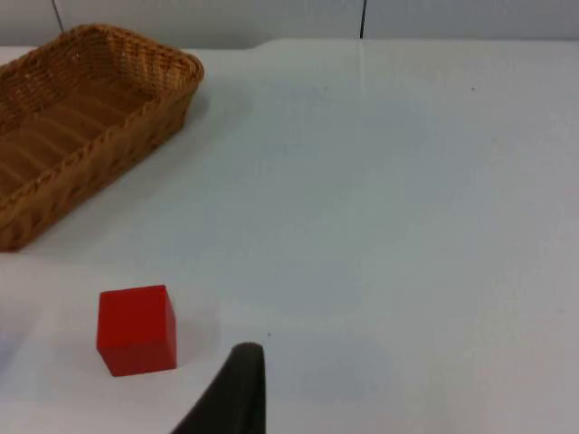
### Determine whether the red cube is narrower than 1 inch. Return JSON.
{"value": false}

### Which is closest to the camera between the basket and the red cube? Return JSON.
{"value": "red cube"}

